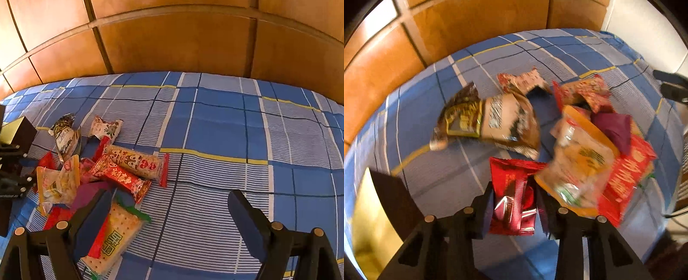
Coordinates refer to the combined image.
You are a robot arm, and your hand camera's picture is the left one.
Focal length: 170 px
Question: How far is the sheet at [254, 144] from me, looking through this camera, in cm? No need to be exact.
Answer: The camera is 24 centimeters from the sheet at [254, 144].

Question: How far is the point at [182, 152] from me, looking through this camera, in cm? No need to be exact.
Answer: The camera is 24 centimeters from the point at [182, 152].

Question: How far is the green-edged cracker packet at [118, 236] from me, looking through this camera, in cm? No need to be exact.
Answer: The camera is 16 centimeters from the green-edged cracker packet at [118, 236].

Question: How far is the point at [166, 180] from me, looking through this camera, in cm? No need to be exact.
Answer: The camera is 21 centimeters from the point at [166, 180].

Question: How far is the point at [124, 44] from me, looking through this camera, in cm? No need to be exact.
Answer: The camera is 38 centimeters from the point at [124, 44].

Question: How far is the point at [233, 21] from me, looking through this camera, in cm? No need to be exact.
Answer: The camera is 28 centimeters from the point at [233, 21].

